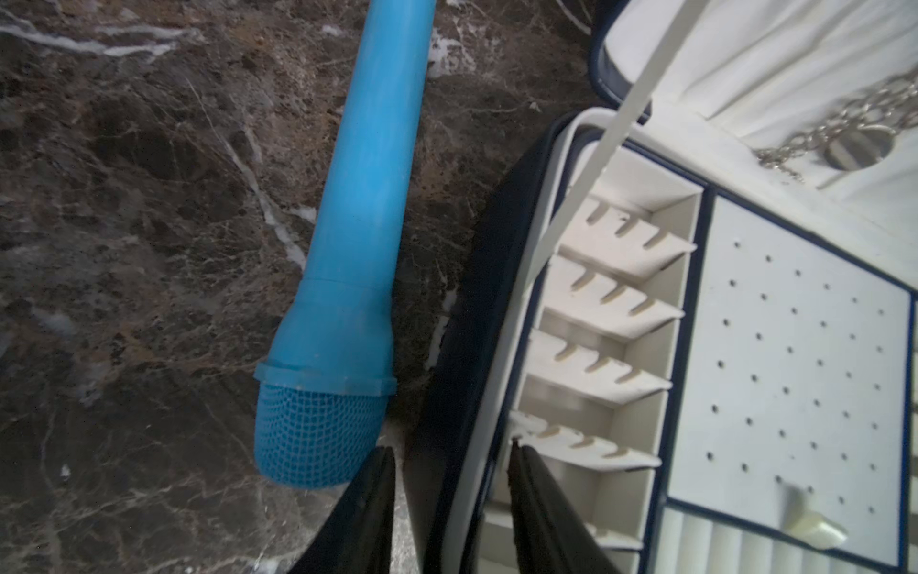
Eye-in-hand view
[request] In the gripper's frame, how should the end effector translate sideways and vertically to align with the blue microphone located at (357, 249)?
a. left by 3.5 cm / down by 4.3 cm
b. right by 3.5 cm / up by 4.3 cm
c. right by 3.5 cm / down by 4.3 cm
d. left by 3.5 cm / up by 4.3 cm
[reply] d. left by 3.5 cm / up by 4.3 cm
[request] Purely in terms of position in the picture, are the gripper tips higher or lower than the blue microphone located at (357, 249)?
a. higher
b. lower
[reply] b. lower
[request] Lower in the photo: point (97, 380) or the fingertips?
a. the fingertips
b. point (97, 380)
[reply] a. the fingertips
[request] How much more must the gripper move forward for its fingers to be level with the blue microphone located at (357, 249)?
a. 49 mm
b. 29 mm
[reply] a. 49 mm
